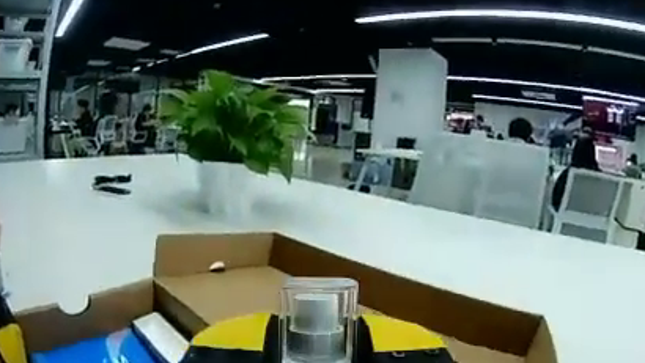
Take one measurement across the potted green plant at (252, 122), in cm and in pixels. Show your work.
Physical size ~ 26.5 cm
Edges: (189, 154), (290, 104)
Size in pixels = sqrt((290 - 189)**2 + (154 - 104)**2) = 113 px
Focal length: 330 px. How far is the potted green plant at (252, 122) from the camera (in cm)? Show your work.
Distance = focal length * physical size / size in pixels = 330 * 26.5 / 113 = 77.4 cm
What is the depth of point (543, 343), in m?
0.17
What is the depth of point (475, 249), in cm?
64.9
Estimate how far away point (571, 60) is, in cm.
384.7
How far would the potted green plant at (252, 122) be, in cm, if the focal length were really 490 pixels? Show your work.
Distance = focal length * physical size / size in pixels = 490 * 26.5 / 113 = 114.9 cm
